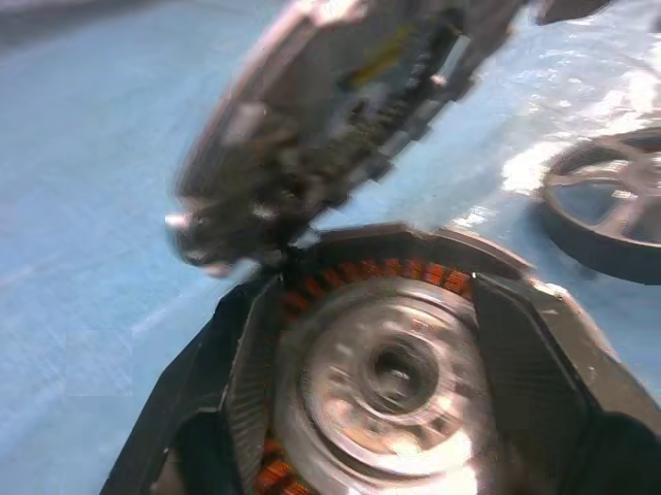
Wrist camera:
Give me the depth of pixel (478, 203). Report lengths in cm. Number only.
18.2
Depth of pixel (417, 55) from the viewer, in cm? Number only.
9.1
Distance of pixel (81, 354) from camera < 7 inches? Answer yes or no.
yes
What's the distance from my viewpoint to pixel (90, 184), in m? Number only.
0.208
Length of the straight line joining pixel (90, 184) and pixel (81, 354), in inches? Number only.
4.3
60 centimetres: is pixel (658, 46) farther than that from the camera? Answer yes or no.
no
